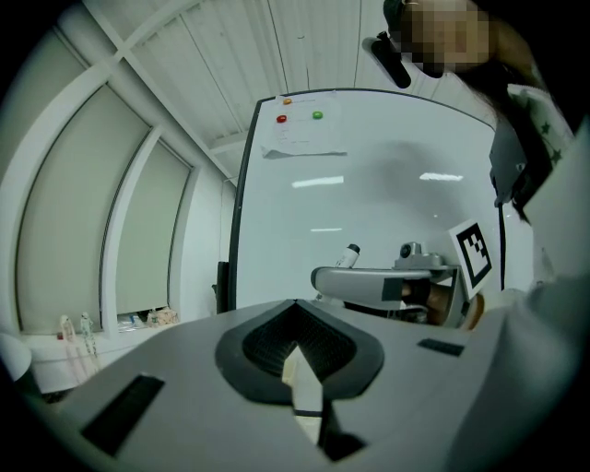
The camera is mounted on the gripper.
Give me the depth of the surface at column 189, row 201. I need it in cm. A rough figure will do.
144
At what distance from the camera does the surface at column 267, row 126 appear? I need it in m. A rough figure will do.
0.25
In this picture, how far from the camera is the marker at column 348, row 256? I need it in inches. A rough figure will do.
5
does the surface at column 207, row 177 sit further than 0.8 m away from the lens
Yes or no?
Yes.
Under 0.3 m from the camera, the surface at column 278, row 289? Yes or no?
Yes.
